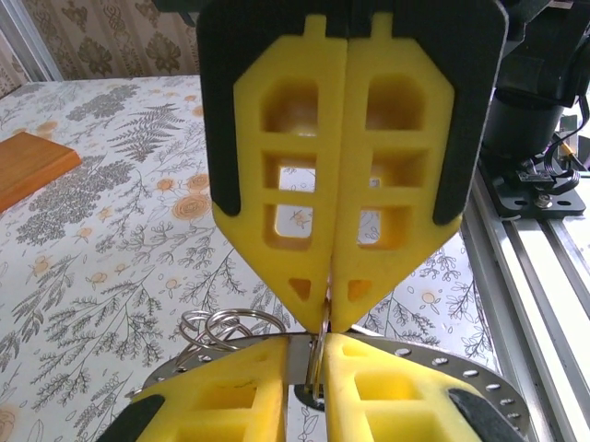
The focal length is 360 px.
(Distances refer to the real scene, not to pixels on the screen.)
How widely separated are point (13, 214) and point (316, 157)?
0.440m

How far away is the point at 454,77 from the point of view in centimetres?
6.2

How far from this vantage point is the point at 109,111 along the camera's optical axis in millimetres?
545

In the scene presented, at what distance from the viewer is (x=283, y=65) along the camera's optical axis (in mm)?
63

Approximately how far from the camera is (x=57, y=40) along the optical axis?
672 mm

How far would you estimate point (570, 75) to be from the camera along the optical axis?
278 millimetres

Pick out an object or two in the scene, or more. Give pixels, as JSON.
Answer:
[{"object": "keyring", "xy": [319, 359]}]

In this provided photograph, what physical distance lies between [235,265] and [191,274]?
1.47 inches

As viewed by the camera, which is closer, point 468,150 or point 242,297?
point 468,150

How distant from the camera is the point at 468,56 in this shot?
0.061 metres

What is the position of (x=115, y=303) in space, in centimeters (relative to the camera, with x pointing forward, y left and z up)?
(28.4, 14.5, -6.5)

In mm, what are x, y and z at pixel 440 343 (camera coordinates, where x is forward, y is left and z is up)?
(238, -95, -82)

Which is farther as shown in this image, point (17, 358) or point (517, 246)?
point (517, 246)

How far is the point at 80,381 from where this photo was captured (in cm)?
24.0

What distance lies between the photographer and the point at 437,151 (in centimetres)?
6.7

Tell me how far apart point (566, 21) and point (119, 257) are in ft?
1.315

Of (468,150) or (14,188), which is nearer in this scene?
(468,150)
